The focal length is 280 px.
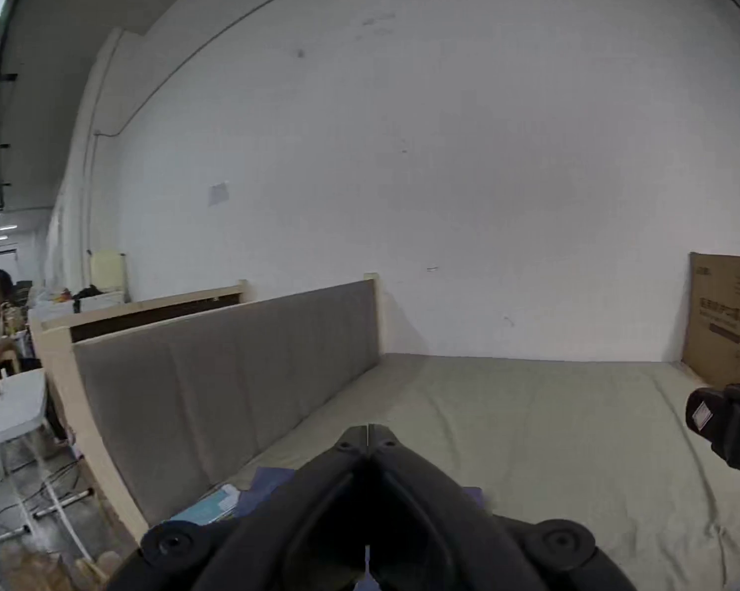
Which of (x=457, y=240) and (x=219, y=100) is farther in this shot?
(x=219, y=100)

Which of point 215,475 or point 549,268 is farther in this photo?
point 549,268

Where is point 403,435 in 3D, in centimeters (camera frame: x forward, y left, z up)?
(63.7, -8.5, -34.6)

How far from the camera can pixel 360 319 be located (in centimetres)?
109.9

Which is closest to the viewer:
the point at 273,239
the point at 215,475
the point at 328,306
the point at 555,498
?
the point at 555,498

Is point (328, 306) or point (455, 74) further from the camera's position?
point (455, 74)

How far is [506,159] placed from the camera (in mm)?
1007

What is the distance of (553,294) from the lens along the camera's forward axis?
1.005 metres

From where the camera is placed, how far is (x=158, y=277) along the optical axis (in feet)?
7.192

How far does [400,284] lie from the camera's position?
4.169ft

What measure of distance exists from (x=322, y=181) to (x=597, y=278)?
1.351 meters

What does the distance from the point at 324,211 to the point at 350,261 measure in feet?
0.963

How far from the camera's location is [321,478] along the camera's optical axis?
0.071m

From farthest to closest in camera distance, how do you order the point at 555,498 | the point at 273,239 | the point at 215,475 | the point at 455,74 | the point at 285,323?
the point at 273,239, the point at 455,74, the point at 285,323, the point at 215,475, the point at 555,498

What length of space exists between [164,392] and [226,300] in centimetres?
125.8

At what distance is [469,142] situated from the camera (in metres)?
1.056

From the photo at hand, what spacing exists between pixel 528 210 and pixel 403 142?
62.3 cm

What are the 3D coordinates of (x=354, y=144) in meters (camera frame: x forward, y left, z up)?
(1.264, 0.072, 0.745)

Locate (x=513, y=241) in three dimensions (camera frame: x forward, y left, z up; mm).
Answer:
(1050, -583, 229)

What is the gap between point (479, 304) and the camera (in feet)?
3.741

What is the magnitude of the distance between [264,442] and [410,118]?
4.505 feet

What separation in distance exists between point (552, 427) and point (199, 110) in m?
2.887

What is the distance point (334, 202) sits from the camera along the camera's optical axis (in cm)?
135.2
